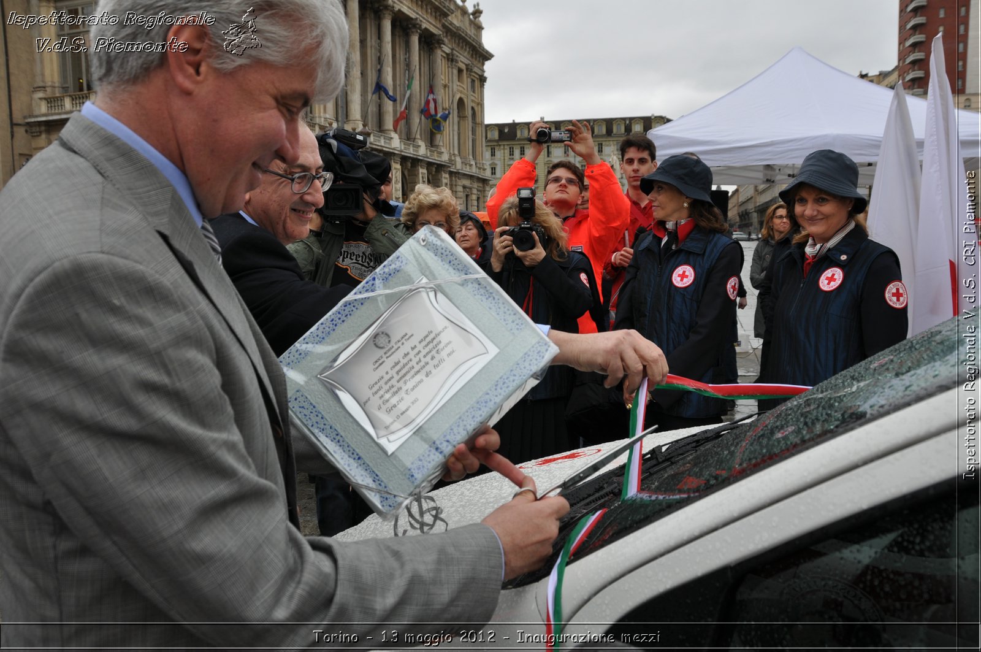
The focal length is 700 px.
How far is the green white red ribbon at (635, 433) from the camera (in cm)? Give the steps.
Opposite edges: (642, 380), (630, 497)
Physical size ~ 24.7 cm
Apparent size = sqrt((642 - 630)**2 + (497 - 380)**2) = 118 px
Depth = focal length * physical size / apparent size = 700 * 24.7 / 118 = 146.5 cm
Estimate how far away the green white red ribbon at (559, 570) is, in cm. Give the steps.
Opposite edges: (597, 511), (547, 651)
Physical size ~ 25.5 cm
Apparent size = sqrt((597 - 547)**2 + (651 - 511)**2) = 149 px
Depth = focal length * physical size / apparent size = 700 * 25.5 / 149 = 119.8 cm
